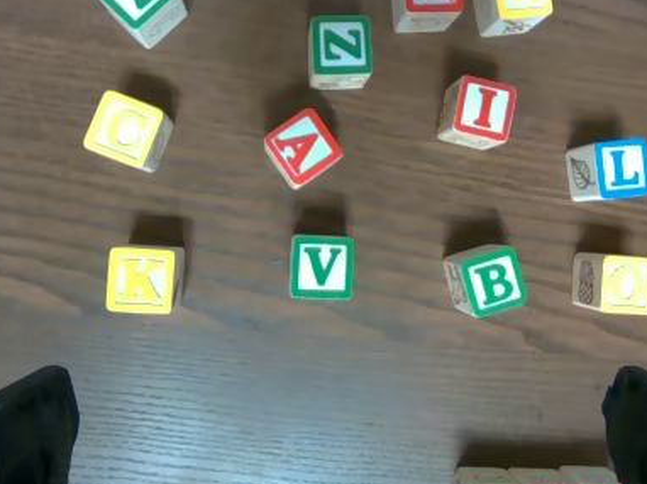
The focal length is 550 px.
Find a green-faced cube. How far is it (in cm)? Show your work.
Location: (341, 41)
Endpoints: (310, 52), (371, 52)
Size in the image = 371 - 310 = 61 px
Real size ≈ 3.0 cm
Distance = focal length * real size / size in the image = 550 * 3.0 / 61 = 27.0 cm
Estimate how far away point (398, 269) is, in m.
0.30
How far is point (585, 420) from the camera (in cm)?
31.3
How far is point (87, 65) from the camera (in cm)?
28.9
